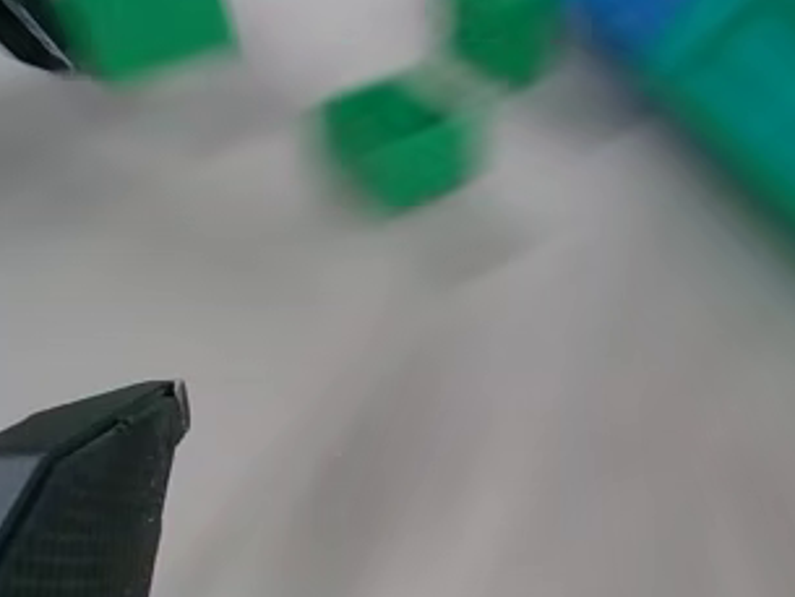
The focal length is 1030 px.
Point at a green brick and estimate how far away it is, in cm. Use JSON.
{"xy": [407, 147], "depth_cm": 25.5}
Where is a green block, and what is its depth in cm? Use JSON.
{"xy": [139, 16], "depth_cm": 24.2}
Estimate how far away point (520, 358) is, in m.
0.230
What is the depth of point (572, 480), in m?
0.202
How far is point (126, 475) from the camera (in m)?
0.087
